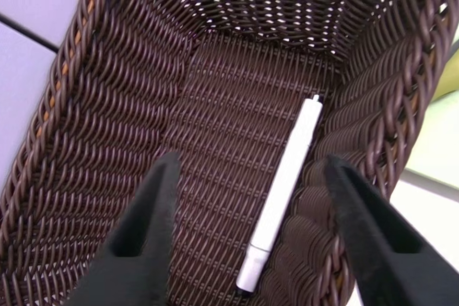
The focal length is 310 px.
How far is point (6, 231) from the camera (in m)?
0.191
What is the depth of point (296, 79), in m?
0.246
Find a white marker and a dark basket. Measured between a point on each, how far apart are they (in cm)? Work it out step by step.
White marker: pixel (282, 190), depth ≈ 23.6 cm
Dark basket: pixel (78, 157), depth ≈ 21.3 cm
Offset across the image ≈ 14.6 cm
Depth offset = 23.6 − 21.3 = 2.3 cm
Straight-line distance = √(offset across the image² + depth offset²) = √(14.6² + 2.3²) = 14.8 cm
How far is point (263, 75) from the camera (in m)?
0.255
